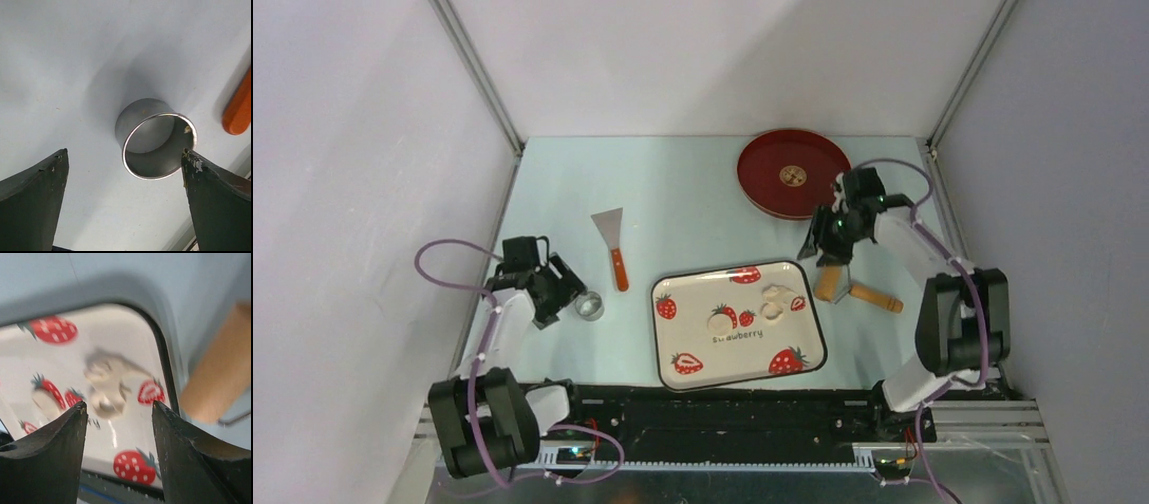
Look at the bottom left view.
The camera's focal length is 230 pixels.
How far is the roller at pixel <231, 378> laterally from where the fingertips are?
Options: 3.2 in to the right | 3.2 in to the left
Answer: 3.2 in to the right
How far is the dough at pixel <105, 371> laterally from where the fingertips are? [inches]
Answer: 0.6 in to the left
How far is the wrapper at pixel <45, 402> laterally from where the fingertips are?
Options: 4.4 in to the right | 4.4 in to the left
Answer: 4.4 in to the left
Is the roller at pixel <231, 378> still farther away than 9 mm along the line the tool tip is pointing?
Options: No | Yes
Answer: Yes
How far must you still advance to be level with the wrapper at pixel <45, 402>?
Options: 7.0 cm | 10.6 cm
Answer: 10.6 cm
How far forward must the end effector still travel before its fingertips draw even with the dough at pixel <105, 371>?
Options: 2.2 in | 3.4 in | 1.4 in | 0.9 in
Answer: 3.4 in
